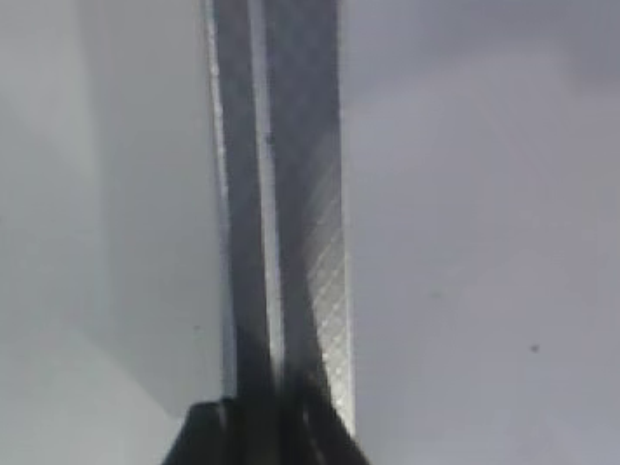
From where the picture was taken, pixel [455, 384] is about 0.15 m away.
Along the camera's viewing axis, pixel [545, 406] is 0.16 m out.
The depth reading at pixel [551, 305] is 0.15 m.
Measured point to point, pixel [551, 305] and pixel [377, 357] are 0.03 m apart.
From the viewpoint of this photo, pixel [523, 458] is 0.16 m away.
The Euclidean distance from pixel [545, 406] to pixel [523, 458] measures 0.01 m.
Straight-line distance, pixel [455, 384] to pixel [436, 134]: 0.05 m.
